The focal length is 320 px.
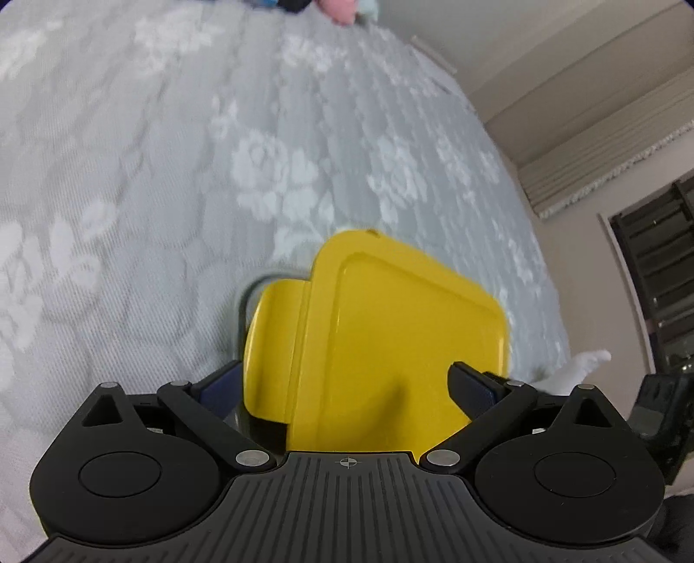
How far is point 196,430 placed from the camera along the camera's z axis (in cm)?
6.9

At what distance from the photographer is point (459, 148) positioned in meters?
0.71

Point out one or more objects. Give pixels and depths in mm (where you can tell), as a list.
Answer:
- grey floral bed cover [173, 173]: 238 mm
- yellow lidded box [390, 329]

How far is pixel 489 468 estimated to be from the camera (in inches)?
2.15

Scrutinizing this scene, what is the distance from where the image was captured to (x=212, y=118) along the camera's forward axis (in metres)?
0.28

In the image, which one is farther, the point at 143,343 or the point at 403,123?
the point at 403,123

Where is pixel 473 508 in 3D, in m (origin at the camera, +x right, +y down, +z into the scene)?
(0.022, 0.040, 0.045)

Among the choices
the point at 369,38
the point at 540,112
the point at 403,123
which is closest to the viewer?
the point at 403,123

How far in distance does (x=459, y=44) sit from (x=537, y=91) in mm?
482

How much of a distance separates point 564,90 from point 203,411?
182.9cm

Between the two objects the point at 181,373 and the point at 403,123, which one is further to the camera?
the point at 403,123

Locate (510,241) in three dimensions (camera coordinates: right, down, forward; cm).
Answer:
(37.1, -10.2, 67.0)

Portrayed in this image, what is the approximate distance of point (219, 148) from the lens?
278mm

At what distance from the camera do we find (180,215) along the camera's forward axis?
0.23m

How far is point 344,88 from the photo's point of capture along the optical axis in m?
0.48

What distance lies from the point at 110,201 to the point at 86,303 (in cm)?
8.3

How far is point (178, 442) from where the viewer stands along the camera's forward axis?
0.199ft

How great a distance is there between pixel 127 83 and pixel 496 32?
136.9 centimetres
